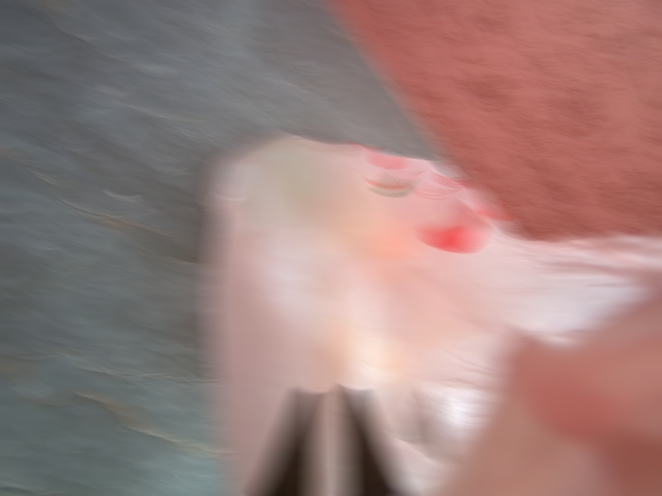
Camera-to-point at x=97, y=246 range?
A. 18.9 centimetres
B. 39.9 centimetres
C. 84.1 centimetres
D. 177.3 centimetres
A

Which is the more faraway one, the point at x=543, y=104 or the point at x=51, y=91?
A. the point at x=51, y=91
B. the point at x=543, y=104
B

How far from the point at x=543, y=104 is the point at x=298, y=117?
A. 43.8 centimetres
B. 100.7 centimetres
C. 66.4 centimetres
A

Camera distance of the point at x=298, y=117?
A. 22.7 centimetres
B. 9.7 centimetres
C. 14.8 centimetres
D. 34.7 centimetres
D

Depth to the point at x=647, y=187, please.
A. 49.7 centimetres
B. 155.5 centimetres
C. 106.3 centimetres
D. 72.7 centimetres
A

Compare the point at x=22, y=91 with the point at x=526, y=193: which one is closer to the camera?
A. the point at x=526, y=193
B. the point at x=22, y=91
B

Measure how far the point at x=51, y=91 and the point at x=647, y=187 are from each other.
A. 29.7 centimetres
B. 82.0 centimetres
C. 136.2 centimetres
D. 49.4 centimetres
B

